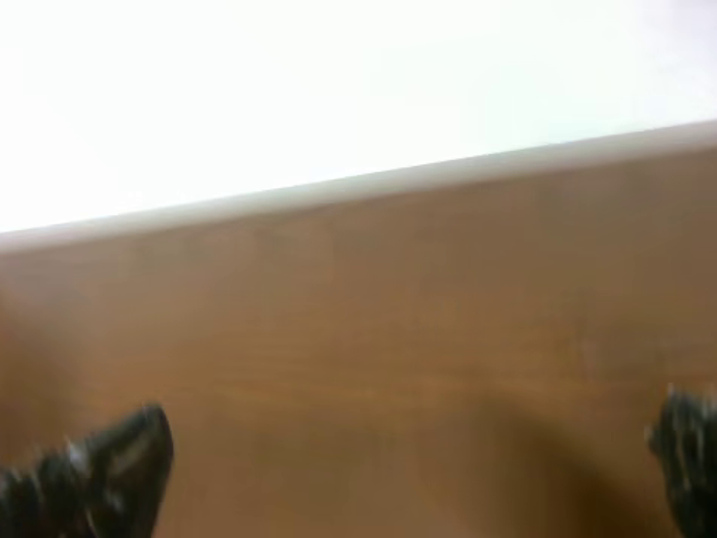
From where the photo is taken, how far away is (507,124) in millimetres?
544

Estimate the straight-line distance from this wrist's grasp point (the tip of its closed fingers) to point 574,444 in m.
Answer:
0.246

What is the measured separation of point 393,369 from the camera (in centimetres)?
38.4

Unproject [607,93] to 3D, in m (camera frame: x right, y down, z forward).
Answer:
(0.267, -0.188, 0.495)

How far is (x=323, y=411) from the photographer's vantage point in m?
0.375

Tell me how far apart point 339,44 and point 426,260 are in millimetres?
262

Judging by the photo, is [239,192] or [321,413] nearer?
[321,413]

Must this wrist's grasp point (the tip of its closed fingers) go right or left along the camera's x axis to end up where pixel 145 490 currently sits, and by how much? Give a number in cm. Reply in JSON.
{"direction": "left", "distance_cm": 4.7}

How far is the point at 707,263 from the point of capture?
362mm

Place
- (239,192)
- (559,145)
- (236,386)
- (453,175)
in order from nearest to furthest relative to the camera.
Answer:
(236,386), (559,145), (453,175), (239,192)

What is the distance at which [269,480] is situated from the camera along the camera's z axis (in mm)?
344

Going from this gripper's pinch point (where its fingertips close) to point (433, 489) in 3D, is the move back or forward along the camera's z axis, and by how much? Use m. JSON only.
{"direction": "forward", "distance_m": 0.205}

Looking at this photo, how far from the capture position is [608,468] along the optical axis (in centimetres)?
27.4

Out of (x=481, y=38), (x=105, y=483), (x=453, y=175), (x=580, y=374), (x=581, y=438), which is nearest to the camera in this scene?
(x=105, y=483)

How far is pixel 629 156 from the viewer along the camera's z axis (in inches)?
19.92

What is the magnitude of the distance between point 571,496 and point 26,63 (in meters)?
0.783

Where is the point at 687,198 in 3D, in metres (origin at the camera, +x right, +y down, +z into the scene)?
(0.310, -0.067, 0.428)

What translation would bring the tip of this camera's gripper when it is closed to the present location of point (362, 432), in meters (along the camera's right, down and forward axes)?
(-0.005, 0.083, 0.255)

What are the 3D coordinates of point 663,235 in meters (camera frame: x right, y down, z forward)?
(0.268, -0.029, 0.401)

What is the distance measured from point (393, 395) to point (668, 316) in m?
0.212

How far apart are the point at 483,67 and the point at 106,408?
501 millimetres

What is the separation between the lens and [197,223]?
2.313 ft

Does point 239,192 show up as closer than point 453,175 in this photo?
No

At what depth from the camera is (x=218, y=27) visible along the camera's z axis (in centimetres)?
56.1

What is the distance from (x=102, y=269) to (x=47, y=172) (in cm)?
22.0

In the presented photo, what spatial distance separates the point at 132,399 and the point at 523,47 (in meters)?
0.513
